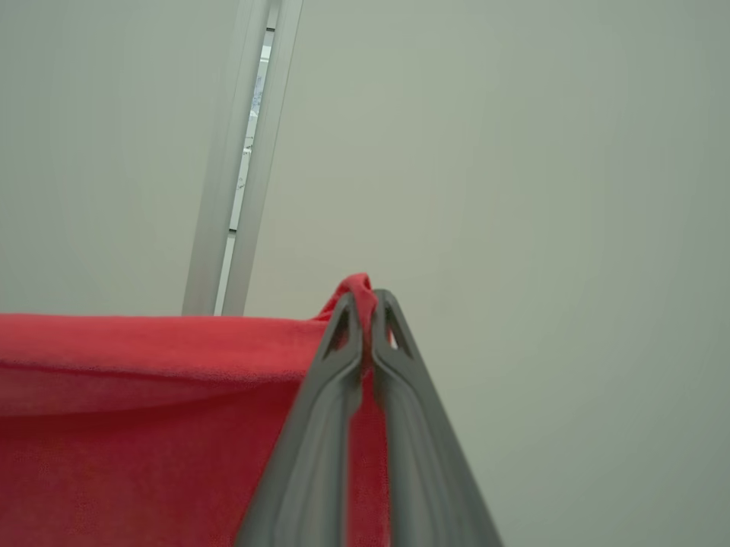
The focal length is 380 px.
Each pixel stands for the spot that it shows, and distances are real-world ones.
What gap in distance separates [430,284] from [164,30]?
0.514m

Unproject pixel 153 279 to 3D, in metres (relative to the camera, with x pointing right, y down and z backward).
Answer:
(-0.298, 0.009, -0.516)

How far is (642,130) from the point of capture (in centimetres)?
51.5

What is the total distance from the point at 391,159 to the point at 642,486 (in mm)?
578

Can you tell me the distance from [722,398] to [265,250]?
2.211 ft

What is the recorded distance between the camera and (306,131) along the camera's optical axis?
519mm

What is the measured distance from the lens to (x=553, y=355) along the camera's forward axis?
0.523 metres

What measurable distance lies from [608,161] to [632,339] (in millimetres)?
248

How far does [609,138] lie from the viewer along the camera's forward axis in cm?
51.6

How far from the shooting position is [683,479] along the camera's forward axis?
52.2 cm

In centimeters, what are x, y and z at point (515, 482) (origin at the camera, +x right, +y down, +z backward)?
(20.9, 29.3, -52.6)

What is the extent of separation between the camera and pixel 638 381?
0.523 metres

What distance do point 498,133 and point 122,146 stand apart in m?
0.522

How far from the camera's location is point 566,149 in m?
0.516

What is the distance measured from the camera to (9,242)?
50.5cm

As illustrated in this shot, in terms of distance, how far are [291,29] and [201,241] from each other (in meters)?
0.322

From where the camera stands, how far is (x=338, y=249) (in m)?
0.522

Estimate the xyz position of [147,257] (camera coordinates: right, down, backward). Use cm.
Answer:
(-30.5, -2.3, -51.4)
